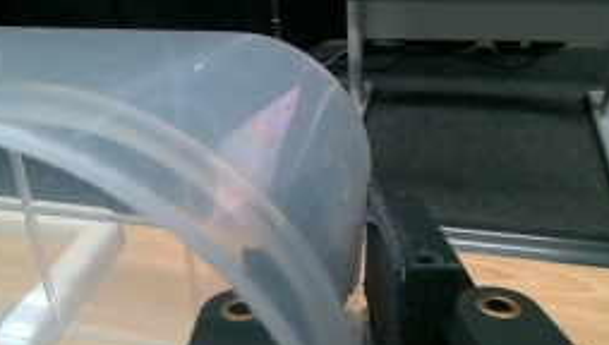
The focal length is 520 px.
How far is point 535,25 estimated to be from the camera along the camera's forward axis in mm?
1487

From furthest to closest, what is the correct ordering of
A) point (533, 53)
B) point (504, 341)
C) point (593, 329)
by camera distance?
1. point (533, 53)
2. point (593, 329)
3. point (504, 341)

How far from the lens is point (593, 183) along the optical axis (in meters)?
1.41

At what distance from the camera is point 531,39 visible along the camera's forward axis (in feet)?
4.99

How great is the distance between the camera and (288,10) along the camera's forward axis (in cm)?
204.6

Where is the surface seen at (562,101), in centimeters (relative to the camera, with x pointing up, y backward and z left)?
(23.0, -171.0, -84.0)

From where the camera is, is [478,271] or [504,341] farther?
[478,271]

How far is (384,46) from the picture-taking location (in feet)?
6.87

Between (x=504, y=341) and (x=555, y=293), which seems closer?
(x=504, y=341)

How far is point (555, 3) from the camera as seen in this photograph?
143.7cm

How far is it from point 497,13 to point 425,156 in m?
0.45

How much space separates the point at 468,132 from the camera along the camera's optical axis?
162.4cm

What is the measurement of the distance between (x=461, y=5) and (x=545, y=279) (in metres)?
1.28

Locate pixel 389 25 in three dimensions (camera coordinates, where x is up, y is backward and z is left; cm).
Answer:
(43.8, -156.8, -25.3)

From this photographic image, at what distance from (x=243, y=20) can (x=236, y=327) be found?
7.107 ft

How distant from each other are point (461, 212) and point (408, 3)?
2.028ft

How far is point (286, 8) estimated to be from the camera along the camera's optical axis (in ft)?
6.70
